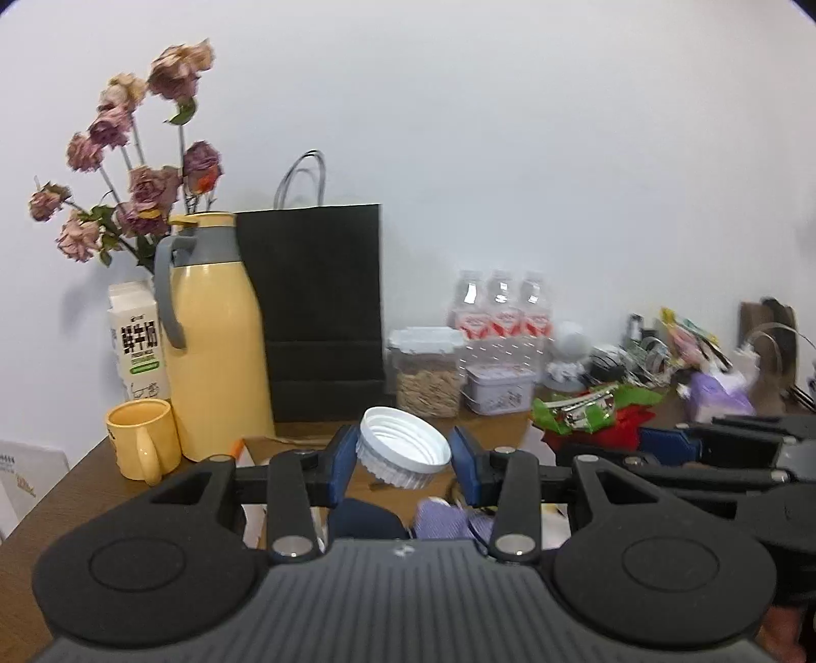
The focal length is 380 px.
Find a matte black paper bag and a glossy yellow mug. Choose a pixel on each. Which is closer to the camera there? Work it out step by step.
Matte black paper bag: pixel (312, 261), depth ~ 53.9 cm
Glossy yellow mug: pixel (143, 431), depth ~ 35.0 cm
Depths: 35.0 < 53.9
Answer: glossy yellow mug
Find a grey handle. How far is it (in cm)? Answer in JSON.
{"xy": [177, 243], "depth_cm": 35.8}
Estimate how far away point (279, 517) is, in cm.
6.7
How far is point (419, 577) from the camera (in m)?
0.052
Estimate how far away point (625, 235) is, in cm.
71.0
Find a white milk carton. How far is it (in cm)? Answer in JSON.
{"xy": [131, 314], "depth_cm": 44.7}
